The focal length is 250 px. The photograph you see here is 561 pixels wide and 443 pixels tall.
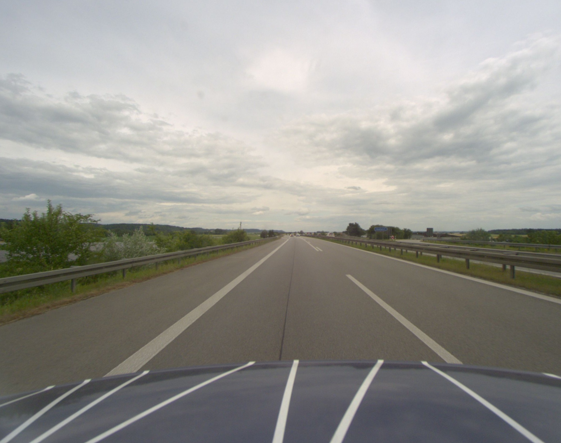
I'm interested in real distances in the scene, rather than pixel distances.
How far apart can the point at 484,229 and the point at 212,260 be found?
3206 inches

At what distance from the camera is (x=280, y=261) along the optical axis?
14136 millimetres

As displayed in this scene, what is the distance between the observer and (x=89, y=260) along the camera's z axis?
1220 centimetres

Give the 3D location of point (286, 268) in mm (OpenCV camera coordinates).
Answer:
(313, 2192, 11461)

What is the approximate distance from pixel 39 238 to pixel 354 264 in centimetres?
1353

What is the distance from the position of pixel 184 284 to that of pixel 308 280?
13.7 feet

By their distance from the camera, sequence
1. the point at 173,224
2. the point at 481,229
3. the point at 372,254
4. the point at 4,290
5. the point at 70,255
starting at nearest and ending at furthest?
the point at 4,290, the point at 70,255, the point at 372,254, the point at 173,224, the point at 481,229

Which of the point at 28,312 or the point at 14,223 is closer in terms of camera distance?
the point at 28,312

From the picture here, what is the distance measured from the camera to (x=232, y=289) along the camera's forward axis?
758 cm

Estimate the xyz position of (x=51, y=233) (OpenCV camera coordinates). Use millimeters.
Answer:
(-9333, 533, 10940)

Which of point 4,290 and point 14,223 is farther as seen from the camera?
point 14,223

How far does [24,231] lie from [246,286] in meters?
9.64

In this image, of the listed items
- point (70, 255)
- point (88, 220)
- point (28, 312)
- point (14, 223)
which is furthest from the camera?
point (88, 220)

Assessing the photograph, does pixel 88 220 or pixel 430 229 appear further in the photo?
pixel 430 229

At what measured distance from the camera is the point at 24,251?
10.4 metres

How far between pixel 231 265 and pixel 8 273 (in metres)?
8.17

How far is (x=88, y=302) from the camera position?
6.54 meters

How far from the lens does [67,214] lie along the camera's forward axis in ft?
39.2

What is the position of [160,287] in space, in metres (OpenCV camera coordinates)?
(-3.82, 2.15, 8.21)

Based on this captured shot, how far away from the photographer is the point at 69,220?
11.8 meters

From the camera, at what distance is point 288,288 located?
7.43 metres

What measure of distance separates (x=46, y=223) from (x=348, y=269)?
43.0 ft

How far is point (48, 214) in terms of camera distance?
10982 mm
